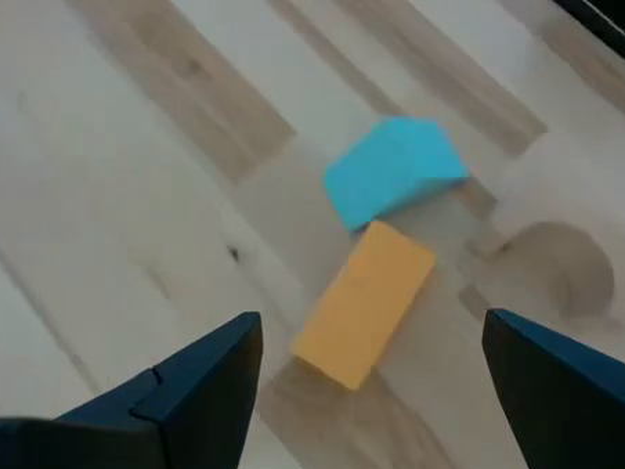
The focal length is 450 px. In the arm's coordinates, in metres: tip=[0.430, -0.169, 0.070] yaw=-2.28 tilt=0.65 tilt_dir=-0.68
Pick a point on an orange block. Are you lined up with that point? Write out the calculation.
Orange block: pixel (365, 305)
Where the gripper would land if lowered straight down: (363, 351)
Gap right in the image ≈ 0.002 m
Gap up in the image ≈ 0.018 m
Image right, in the arm's axes = (cos(yaw), sin(yaw)) = (cos(-2.28), sin(-2.28)) = (-0.651, -0.759)
Image up, in the arm's axes = (-sin(yaw), cos(yaw)) = (0.759, -0.651)
Move = gap right × image right + gap up × image up = 0.002 × (-0.651, -0.759) + 0.018 × (0.759, -0.651) = (0.012, -0.013) m
Target = tip + move = (0.430, -0.169) + (0.012, -0.013) = (0.442, -0.182) m
Distance to move = √(0.012² + (-0.013)²) = 0.018 m
Lined up (within 0.02 m)? 0.018 < 0.02, so yes
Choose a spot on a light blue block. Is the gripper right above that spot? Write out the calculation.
Light blue block: pixel (394, 169)
Where the gripper would land if lowered straight down: (363, 351)
Gap right in the image ≈ 0.014 m
Gap up in the image ≈ 0.068 m
Image right, in the arm's axes = (cos(yaw), sin(yaw)) = (cos(-2.28), sin(-2.28)) = (-0.651, -0.759)
Image up, in the arm's axes = (-sin(yaw), cos(yaw)) = (0.759, -0.651)
Move = gap right × image right + gap up × image up = 0.014 × (-0.651, -0.759) + 0.068 × (0.759, -0.651) = (0.042, -0.055) m
Target = tip + move = (0.430, -0.169) + (0.042, -0.055) = (0.472, -0.224) m
Distance to move = √(0.042² + (-0.055)²) = 0.069 m
Lined up (within 0.02 m)? 0.069 ≥ 0.02, so no
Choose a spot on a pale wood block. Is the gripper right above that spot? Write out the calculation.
Pale wood block: pixel (553, 263)
Where the gripper would land if lowered straight down: (363, 351)
Gap right in the image ≈ 0.082 m
Gap up in the image ≈ 0.037 m
Image right, in the arm's axes = (cos(yaw), sin(yaw)) = (cos(-2.28), sin(-2.28)) = (-0.651, -0.759)
Image up, in the arm's axes = (-sin(yaw), cos(yaw)) = (0.759, -0.651)
Move = gap right × image right + gap up × image up = 0.082 × (-0.651, -0.759) + 0.037 × (0.759, -0.651) = (-0.025, -0.086) m
Target = tip + move = (0.430, -0.169) + (-0.025, -0.086) = (0.405, -0.255) m
Distance to move = √((-0.025)² + (-0.086)²) = 0.090 m
Lined up (within 0.02 m)? 0.090 ≥ 0.02, so no
